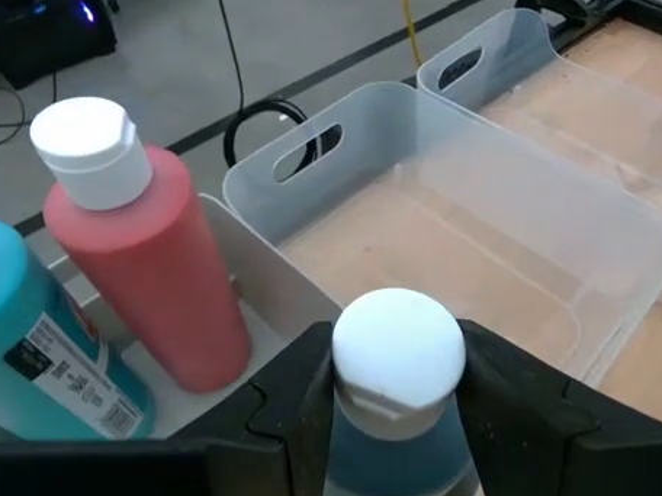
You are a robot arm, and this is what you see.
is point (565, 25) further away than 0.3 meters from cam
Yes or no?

yes

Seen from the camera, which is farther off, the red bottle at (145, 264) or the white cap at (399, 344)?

The red bottle, by depth.

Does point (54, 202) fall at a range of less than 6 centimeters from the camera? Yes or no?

no

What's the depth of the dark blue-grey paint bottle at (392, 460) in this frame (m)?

About 0.104 meters.

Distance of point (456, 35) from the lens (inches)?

83.7 inches.

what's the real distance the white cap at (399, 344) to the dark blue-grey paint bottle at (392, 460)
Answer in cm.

Best guess: 2.9 centimeters.

